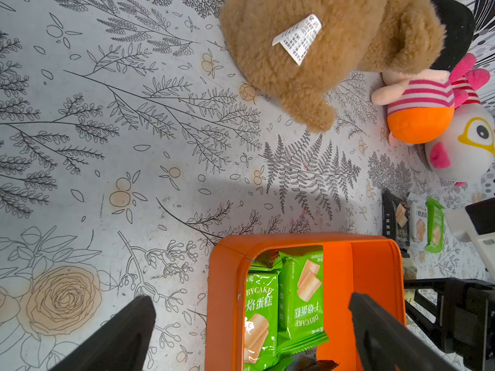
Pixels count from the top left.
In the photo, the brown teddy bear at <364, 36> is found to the right of the gripper.
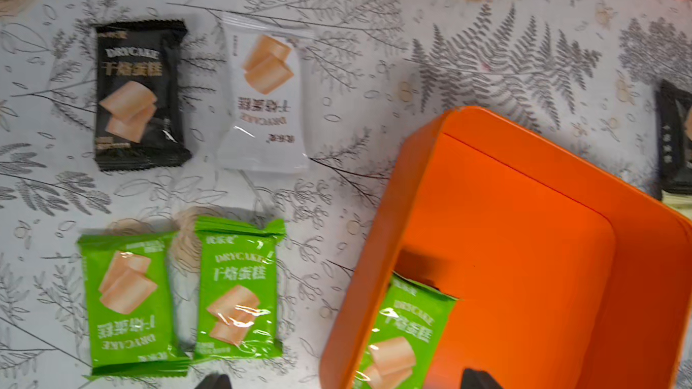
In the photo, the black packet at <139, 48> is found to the left of the gripper.
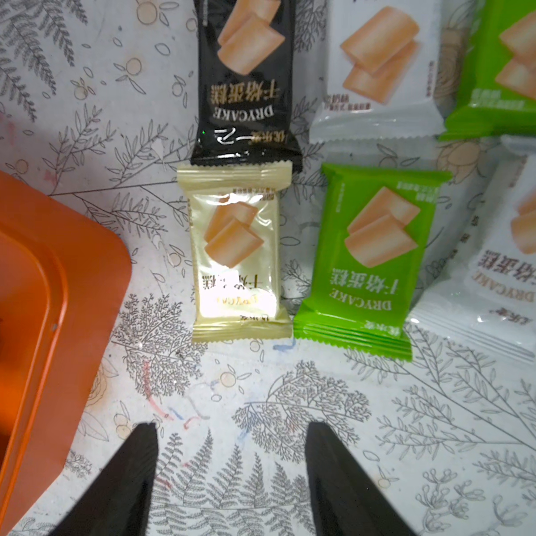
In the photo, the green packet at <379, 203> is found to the right of the gripper.
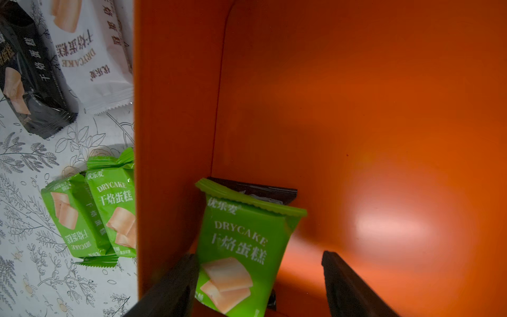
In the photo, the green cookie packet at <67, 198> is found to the left of the gripper.
